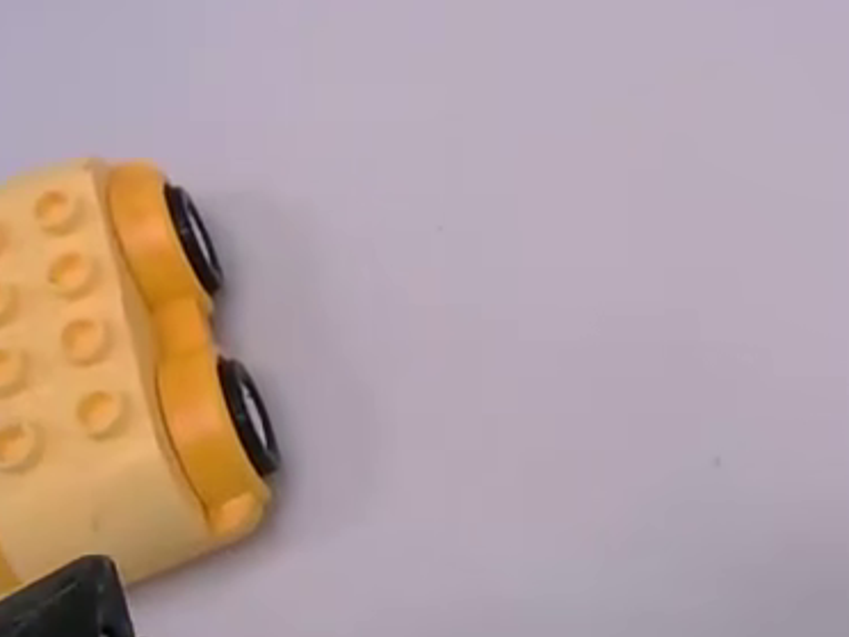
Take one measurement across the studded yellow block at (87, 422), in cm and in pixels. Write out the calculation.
Actual size ≈ 8.7 cm
Endpoints: (10, 182), (138, 578)
Size in pixels = sqrt((138 - 10)^2 + (578 - 182)^2) = 416 px
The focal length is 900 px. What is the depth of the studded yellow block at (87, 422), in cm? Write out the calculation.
Depth = focal length * actual size / size in pixels = 900 * 8.7 / 416 = 18.8 cm
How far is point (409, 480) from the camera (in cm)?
20.3
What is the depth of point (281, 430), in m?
0.207
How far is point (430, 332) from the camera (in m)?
0.219
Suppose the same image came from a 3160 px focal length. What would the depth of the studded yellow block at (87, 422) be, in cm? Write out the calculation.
Depth = focal length * actual size / size in pixels = 3160 * 8.7 / 416 = 66.1 cm
